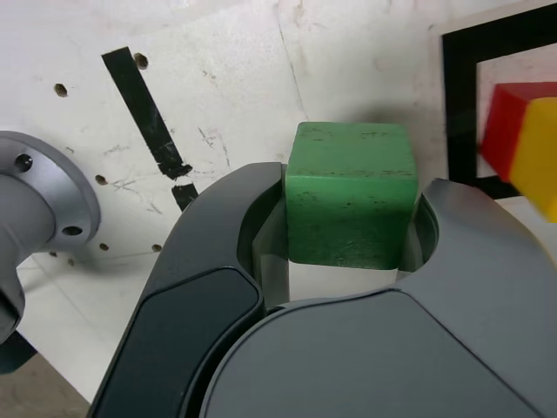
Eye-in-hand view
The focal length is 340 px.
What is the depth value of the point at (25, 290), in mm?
356 mm or so.
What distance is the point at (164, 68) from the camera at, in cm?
The camera is 20.5 cm from the point at (164, 68).
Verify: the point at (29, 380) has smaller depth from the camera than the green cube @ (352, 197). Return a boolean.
False
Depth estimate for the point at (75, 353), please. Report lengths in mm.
Maybe 412 mm.
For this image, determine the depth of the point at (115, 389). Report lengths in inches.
Somewhere near 2.2 in.
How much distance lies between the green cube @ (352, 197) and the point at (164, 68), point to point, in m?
The distance is about 0.162 m.
